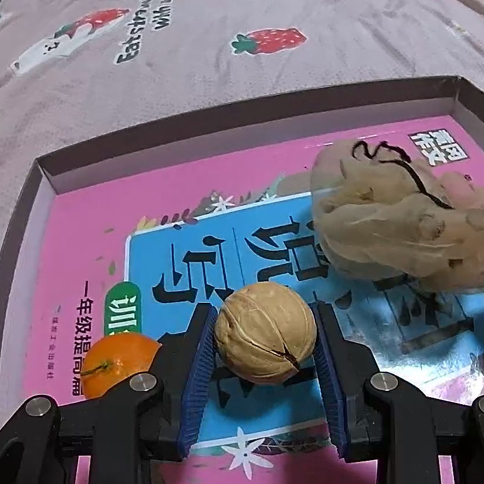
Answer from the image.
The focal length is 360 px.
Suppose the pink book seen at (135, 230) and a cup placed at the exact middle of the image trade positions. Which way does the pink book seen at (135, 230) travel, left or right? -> right
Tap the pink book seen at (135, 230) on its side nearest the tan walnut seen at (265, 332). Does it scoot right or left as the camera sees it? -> left
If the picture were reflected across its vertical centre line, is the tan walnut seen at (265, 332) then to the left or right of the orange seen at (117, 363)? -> left
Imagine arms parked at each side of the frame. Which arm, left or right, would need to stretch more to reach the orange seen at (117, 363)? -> right
